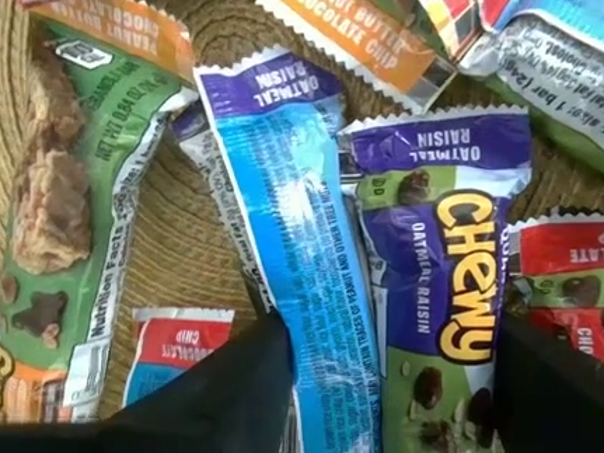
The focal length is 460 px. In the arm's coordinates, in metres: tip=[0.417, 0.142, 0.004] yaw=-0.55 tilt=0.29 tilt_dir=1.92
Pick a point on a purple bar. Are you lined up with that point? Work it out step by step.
Purple bar: pixel (440, 295)
Going straight down, the gripper lands at: (385, 322)
Gap right in the image ~ 0.013 m
Gap up in the image ~ 0.011 m
Image right, in the arm's axes = (cos(yaw), sin(yaw)) = (cos(-0.55), sin(-0.55)) = (0.853, -0.523)
Image up, in the arm's axes = (-sin(yaw), cos(yaw)) = (0.523, 0.853)
Move = gap right * image right + gap up * image up = 0.013 * (0.853, -0.523) + 0.011 * (0.523, 0.853) = (0.017, 0.003) m
Goal = tip + move = (0.417, 0.142) + (0.017, 0.003) = (0.434, 0.145) m
Distance to move = sqrt(0.017**2 + 0.003**2) = 0.017 m
Lined up (within 0.02 m)? 0.017 < 0.02, so yes
